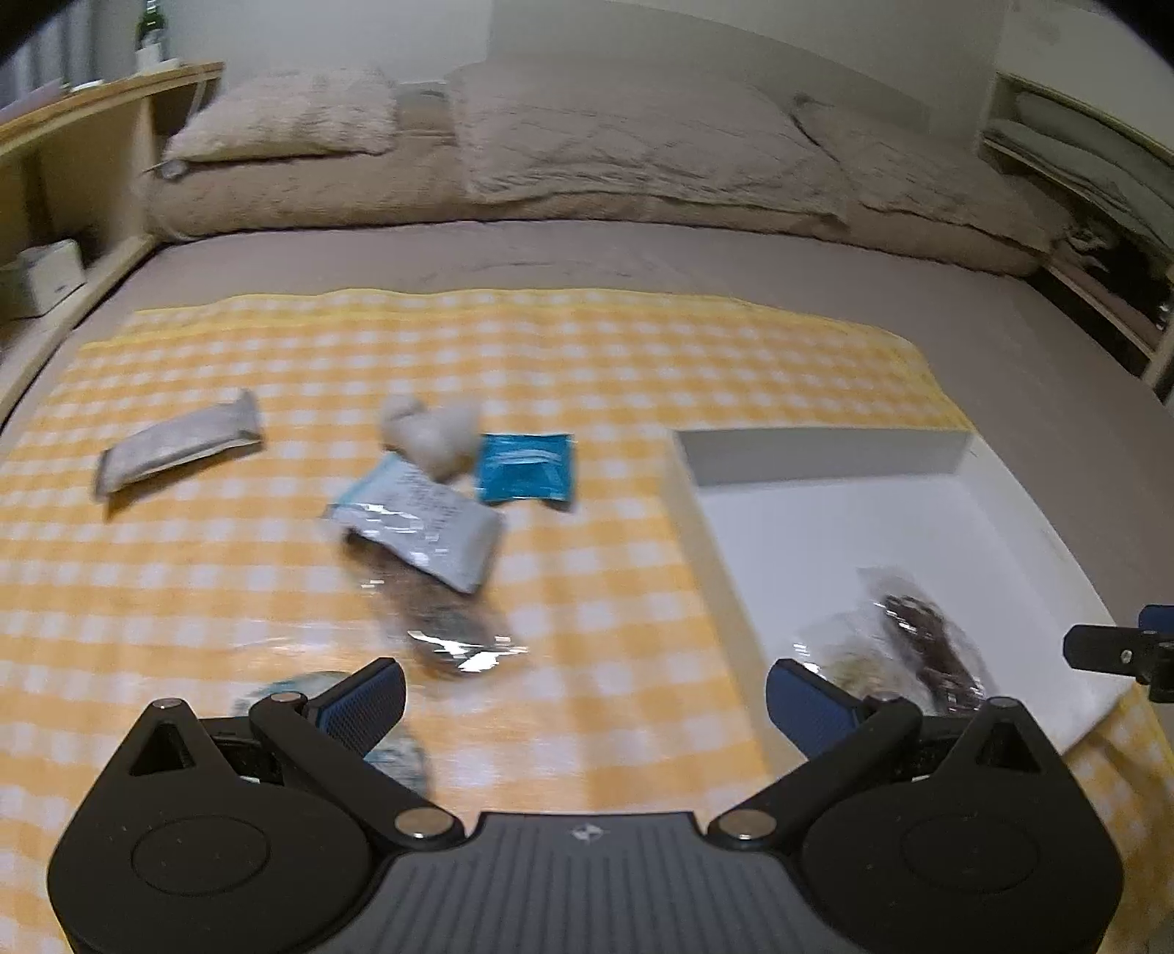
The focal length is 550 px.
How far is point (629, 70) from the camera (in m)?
0.79
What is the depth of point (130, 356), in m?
0.40
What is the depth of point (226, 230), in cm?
61.4
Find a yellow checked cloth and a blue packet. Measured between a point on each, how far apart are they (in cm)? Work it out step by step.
Yellow checked cloth: pixel (213, 588), depth ≈ 27.0 cm
Blue packet: pixel (515, 465), depth ≈ 35.8 cm
Offset in the image plane ≈ 19.1 cm
Depth offset = 35.8 - 27.0 = 8.8 cm
Total distance = sqrt(offset in the image plane^2 + depth offset^2) = sqrt(19.1^2 + 8.8^2) = 21.0 cm
